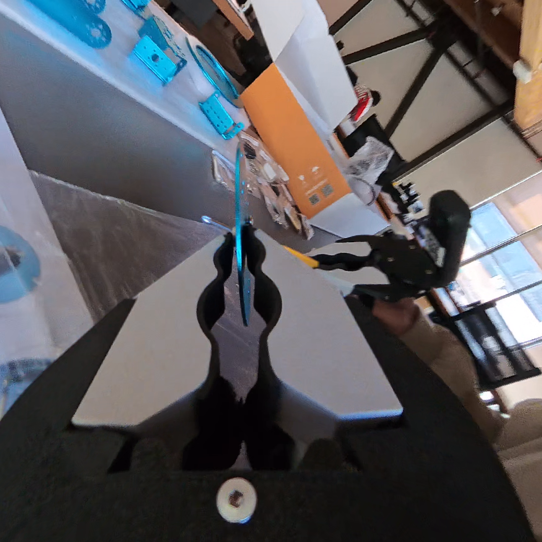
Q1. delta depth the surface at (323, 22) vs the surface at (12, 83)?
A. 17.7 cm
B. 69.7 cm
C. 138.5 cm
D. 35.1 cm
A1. B

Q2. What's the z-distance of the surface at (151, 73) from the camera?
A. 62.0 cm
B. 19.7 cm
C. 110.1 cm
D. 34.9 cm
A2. D

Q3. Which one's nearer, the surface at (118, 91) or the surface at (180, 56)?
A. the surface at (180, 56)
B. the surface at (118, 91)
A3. B

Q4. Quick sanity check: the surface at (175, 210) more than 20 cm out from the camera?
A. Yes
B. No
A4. A

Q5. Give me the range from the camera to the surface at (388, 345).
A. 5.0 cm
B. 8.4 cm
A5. B

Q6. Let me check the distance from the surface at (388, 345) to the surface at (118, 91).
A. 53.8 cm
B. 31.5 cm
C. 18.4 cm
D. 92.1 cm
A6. B

